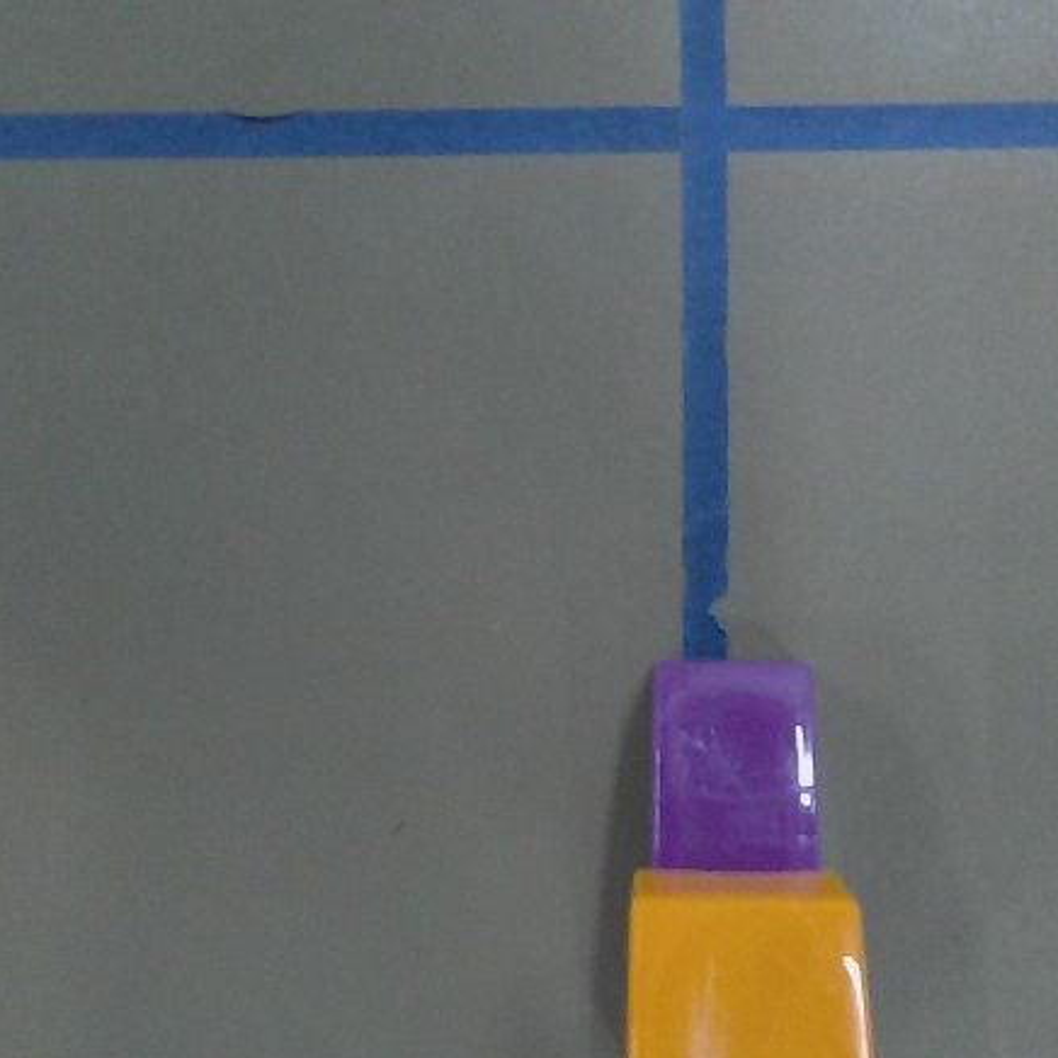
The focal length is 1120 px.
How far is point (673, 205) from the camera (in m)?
0.24
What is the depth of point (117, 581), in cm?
24.0
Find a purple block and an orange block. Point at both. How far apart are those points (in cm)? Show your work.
Purple block: pixel (731, 763), depth ≈ 20.8 cm
Orange block: pixel (748, 1020), depth ≈ 15.0 cm
Offset across the image ≈ 2.5 cm
Depth offset = 20.8 - 15.0 = 5.8 cm
Distance = sqrt(offset across the image^2 + depth offset^2) = sqrt(2.5^2 + 5.8^2) = 6.3 cm
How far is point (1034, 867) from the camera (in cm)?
23.6
